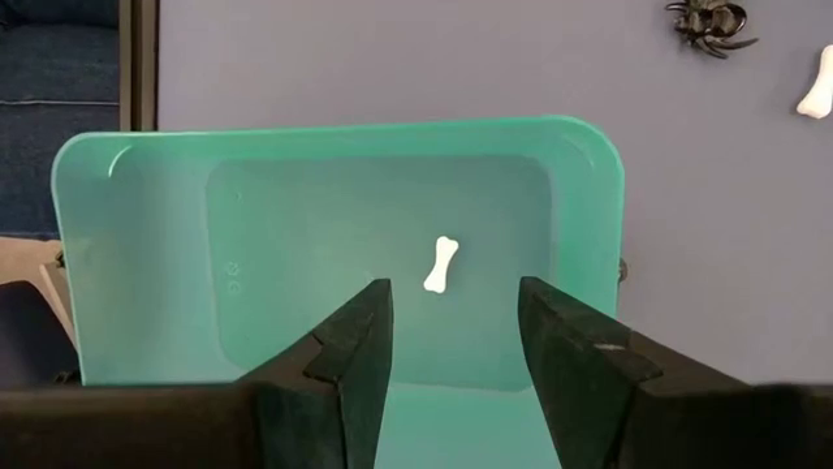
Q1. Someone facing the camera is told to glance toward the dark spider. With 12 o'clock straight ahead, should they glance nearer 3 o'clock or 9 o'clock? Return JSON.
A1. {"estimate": "9 o'clock"}

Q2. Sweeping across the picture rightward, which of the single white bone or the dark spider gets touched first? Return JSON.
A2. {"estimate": "the single white bone"}

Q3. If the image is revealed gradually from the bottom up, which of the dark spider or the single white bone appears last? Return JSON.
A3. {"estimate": "the dark spider"}

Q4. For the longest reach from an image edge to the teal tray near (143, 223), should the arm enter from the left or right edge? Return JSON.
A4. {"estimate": "right"}

